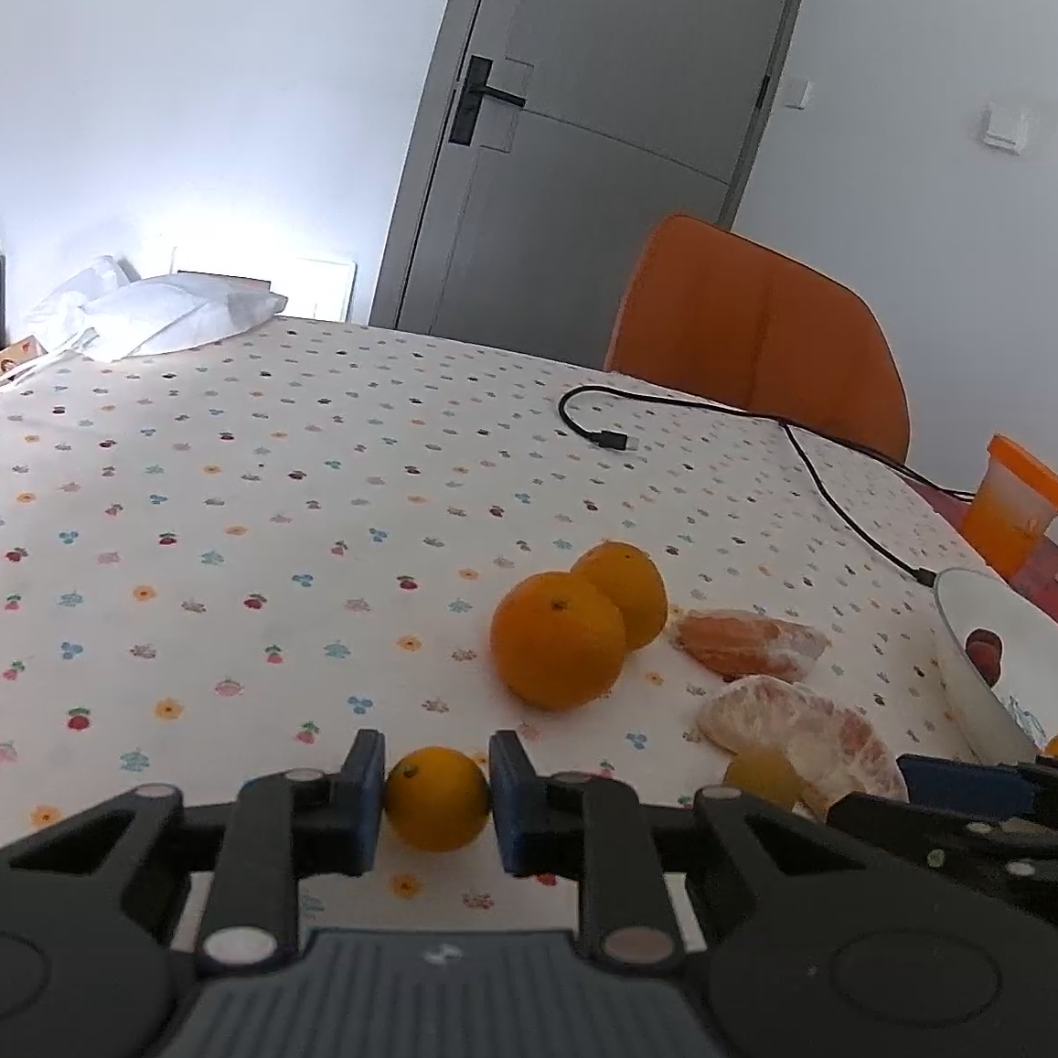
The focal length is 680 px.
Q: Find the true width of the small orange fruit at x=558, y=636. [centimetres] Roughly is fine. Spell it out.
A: Four centimetres
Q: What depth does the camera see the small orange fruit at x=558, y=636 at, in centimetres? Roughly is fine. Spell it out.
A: Nineteen centimetres
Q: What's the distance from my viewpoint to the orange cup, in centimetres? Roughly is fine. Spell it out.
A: Forty-three centimetres
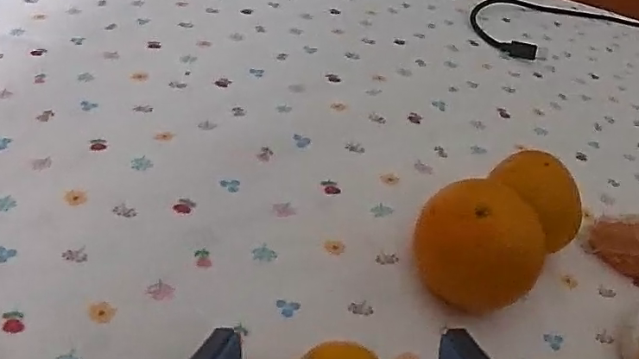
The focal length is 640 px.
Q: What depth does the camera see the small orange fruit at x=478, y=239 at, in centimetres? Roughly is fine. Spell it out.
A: Nineteen centimetres
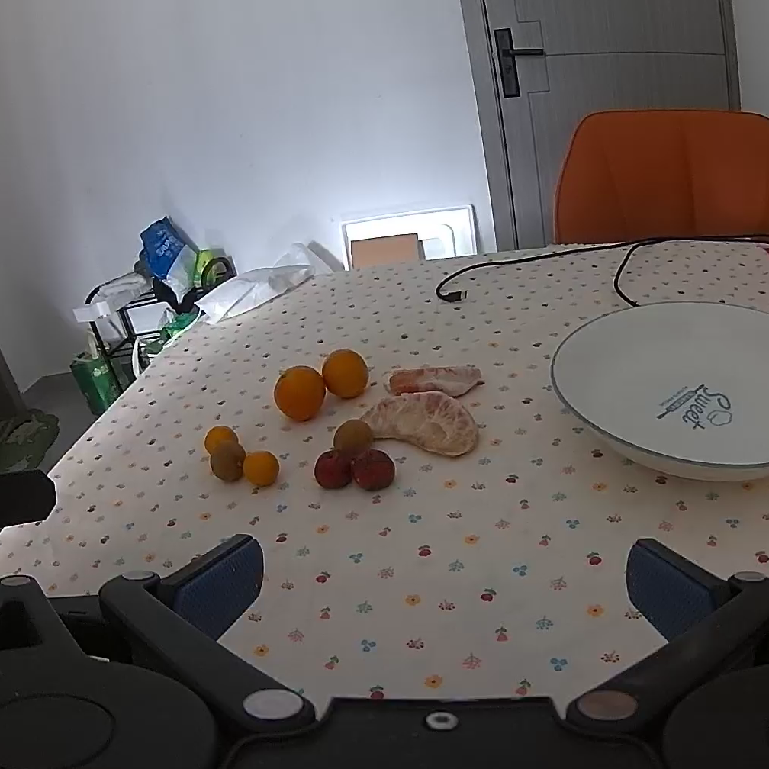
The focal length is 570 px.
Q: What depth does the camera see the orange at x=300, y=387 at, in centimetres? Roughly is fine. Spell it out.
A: Forty-two centimetres
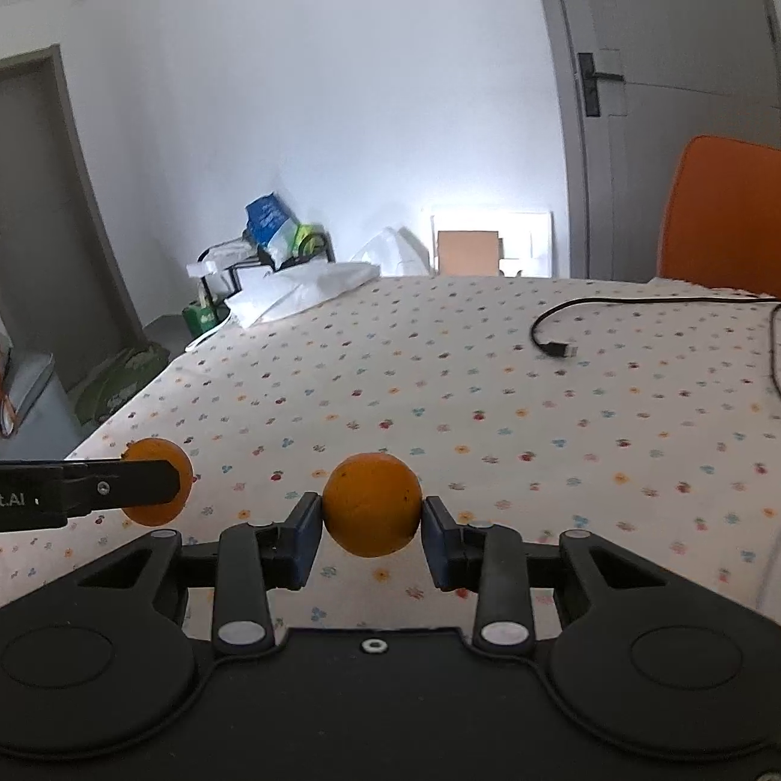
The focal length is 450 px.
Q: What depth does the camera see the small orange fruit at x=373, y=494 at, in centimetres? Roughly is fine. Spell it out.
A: Thirteen centimetres
